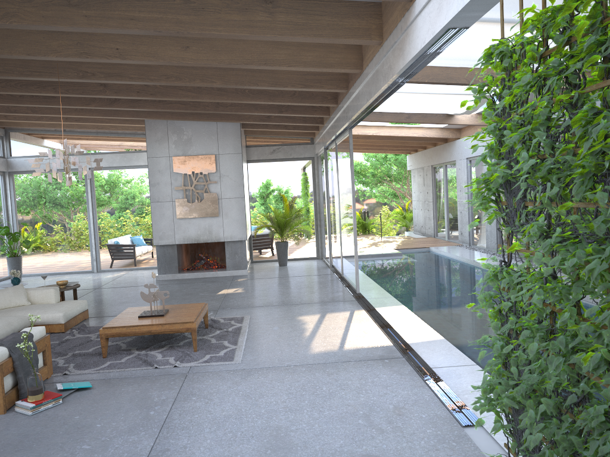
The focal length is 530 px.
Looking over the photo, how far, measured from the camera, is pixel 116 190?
13522mm

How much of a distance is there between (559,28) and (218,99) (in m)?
7.12

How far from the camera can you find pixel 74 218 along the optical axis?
44.3ft

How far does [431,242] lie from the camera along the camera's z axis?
1647 centimetres

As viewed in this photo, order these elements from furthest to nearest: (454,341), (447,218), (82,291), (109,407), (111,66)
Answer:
(447,218) → (82,291) → (111,66) → (454,341) → (109,407)

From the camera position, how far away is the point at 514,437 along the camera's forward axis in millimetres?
2636

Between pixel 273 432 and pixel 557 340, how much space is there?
2.29 m

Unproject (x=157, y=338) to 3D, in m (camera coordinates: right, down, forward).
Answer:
(-1.81, 1.36, 6.50)

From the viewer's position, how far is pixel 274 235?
1385 centimetres

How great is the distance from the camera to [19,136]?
13294 mm

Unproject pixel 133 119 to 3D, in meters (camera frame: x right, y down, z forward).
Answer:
(-3.84, -2.45, 11.82)

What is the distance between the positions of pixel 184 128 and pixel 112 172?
3177 mm

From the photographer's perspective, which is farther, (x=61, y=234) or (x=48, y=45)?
(x=61, y=234)

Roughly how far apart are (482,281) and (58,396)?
3.70 meters

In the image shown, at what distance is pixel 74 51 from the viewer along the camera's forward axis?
20.0ft

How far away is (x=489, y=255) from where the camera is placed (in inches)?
500

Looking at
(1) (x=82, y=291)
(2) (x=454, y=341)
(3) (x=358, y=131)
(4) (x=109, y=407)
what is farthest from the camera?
(3) (x=358, y=131)

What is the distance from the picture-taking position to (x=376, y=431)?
3696 millimetres

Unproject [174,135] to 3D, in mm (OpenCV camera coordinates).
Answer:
(-2831, -2018, 11436)

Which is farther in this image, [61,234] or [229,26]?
[61,234]

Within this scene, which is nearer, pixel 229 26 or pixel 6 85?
pixel 229 26

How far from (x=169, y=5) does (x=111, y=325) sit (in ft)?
11.2

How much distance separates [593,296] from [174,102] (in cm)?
880
